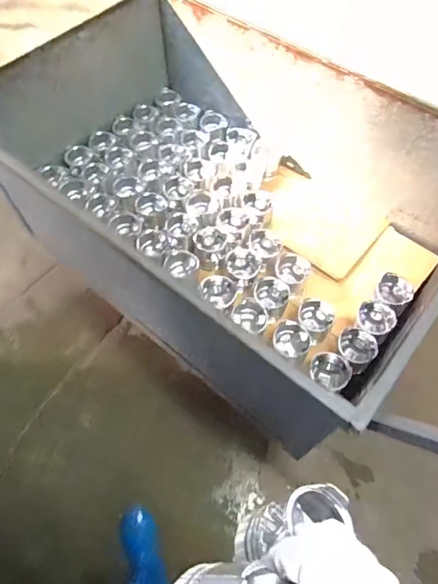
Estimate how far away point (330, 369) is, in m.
0.95
